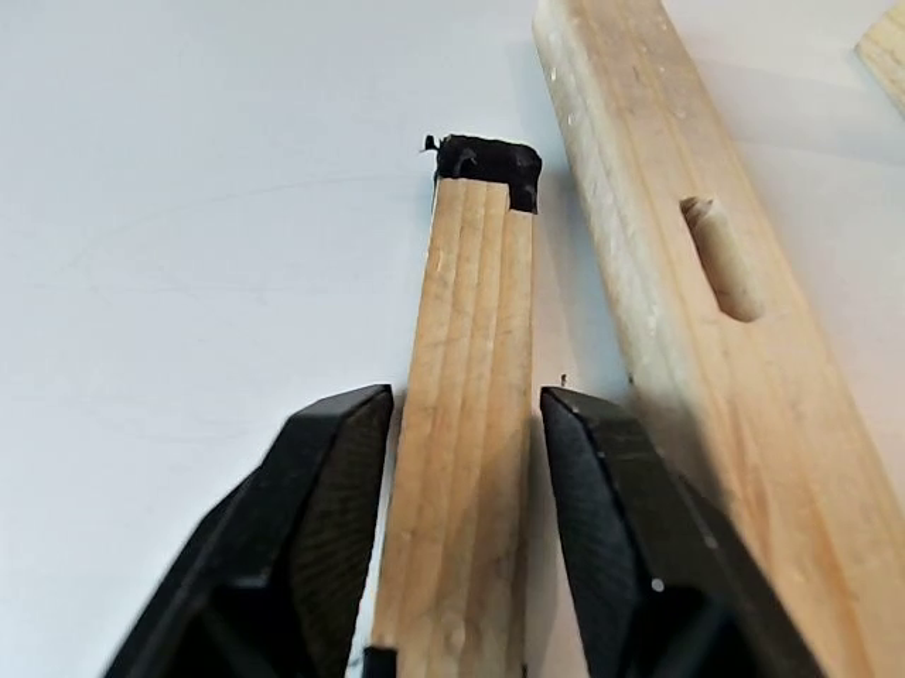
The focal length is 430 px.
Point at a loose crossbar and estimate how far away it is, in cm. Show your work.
Location: (475, 411)
Edge pixels: (405, 405), (531, 409)
Apparent span = √((531 - 405)² + (409 - 405)²) = 126 px
True span ≈ 2.7 cm
Distance from the camera = focal length · true span / apparent span = 430 · 2.7 / 126 = 9.2 cm
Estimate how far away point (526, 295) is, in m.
0.10
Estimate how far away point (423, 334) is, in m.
0.10
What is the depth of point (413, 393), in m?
0.09
